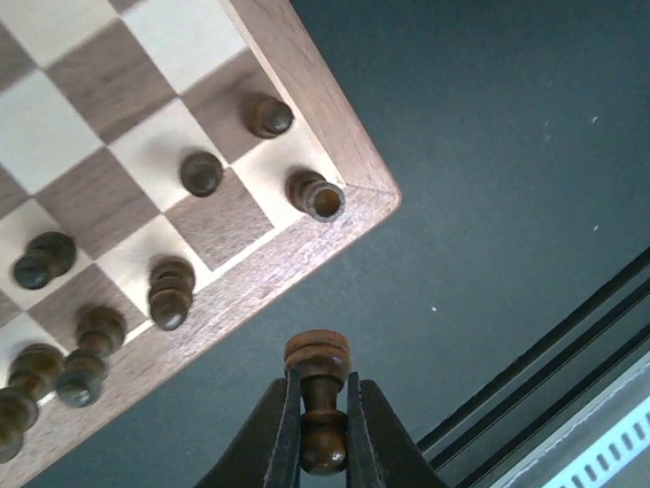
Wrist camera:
Seen from the camera, point <462, 376> lies at a depth of 25.6 cm.
Seen from the camera, point <194, 14> lies at a depth of 15.3 cm.
Seen from the camera, point <552, 177> lies at a depth of 23.9 cm.
Seen from the camera, point <404, 299> lies at a depth of 23.3 cm.
Seen from the camera, point <536, 192> lies at a depth of 23.9 cm.
